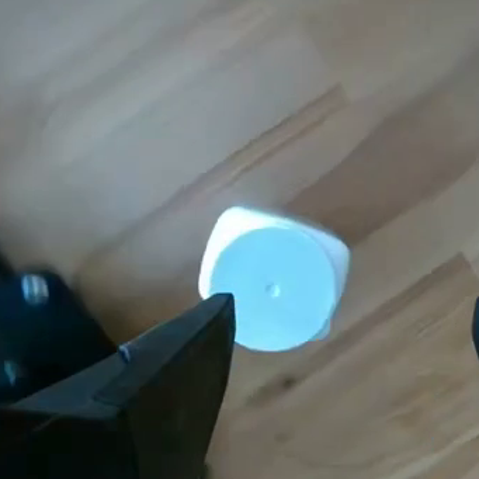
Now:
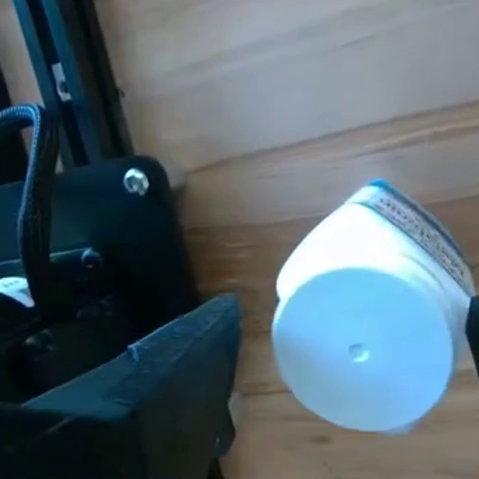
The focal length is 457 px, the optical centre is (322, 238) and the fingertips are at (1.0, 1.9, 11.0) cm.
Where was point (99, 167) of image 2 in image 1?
out of view
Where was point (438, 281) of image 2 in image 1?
[314, 233]
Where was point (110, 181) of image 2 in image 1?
[11, 300]
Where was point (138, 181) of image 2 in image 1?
[37, 287]
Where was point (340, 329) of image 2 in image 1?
[257, 276]
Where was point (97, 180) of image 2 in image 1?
out of view
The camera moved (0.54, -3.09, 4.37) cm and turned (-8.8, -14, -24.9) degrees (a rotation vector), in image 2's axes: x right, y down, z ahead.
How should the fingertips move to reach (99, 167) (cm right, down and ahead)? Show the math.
Same point in image 1: out of view, so can't triangulate
Depth ~ 17.5 cm
Right of the camera = (x - centre x) * depth / focal length = (99 - 322) * 17.5 / 457 = -8.5 cm
Down from the camera = (y - centre y) * depth / focal length = (167 - 238) * 17.5 / 457 = -2.7 cm
From the fingertips = (right, down, depth) - fingertips = (-8.5, -2.7, 17.5) - (1.0, 1.9, 11.0) = (-9.5, -4.6, 6.5) cm
Between the fingers? no
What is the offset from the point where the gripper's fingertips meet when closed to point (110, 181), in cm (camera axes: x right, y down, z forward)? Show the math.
Same point in image 1: (11, 300)
Lens distortion: small
With the camera's turn undone = (11, 300) rotated by (8.8, 14, 24.9) degrees = (165, 129)
Shift in x = 165 - 110 = 55 px
Pixels from centre = 165 - 322 = -157 px
Depth = (focal length * move right - pixels from centre * move ahead) / shift = (457 * 0.54 - (-157) * 4.37) / 55 = (246.78 - (-686.09)) / 55 = 932.87 / 55 = 17.0 cm
Right of the camera = (x - centre x) * depth / focal length = (110 - 322) * 17.0 / 457 = -7.9 cm
Down from the camera = (y - centre y) * depth / focal length = (181 - 238) * 17.0 / 457 = -2.1 cm
From the fingertips = (right, down, depth) - fingertips = (-7.9, -2.1, 17.0) - (1.0, 1.9, 11.0) = (-8.9, -4.0, 6.0) cm
Between the fingers? no
